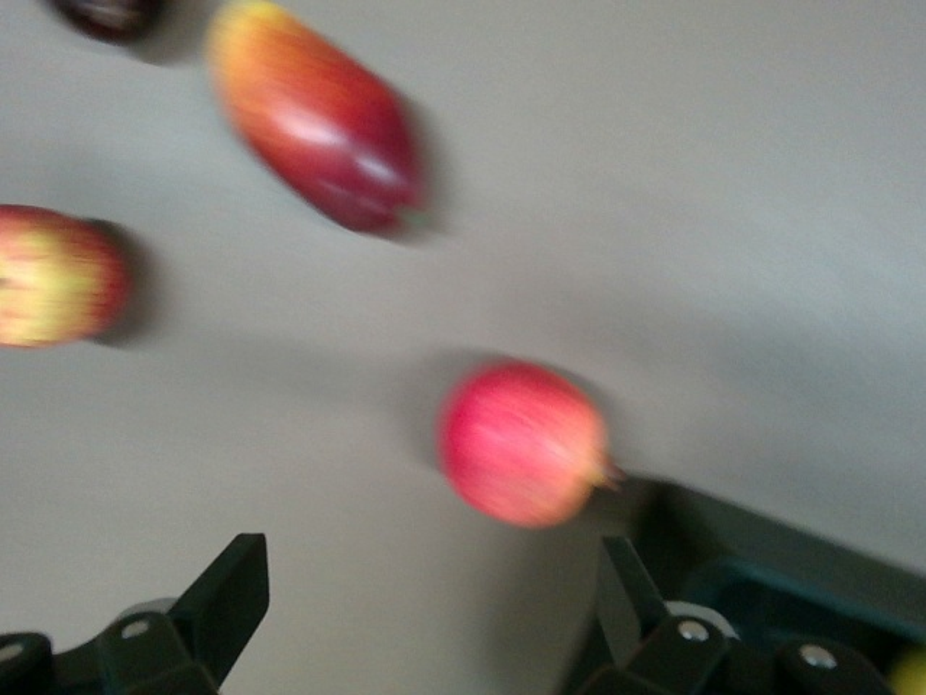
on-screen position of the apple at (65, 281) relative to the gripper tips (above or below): above
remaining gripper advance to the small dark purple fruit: 115 mm
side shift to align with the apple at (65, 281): 182 mm to the left
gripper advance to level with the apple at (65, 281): 109 mm
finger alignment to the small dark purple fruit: 150 mm to the left / 206 mm up
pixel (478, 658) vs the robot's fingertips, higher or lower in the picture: lower
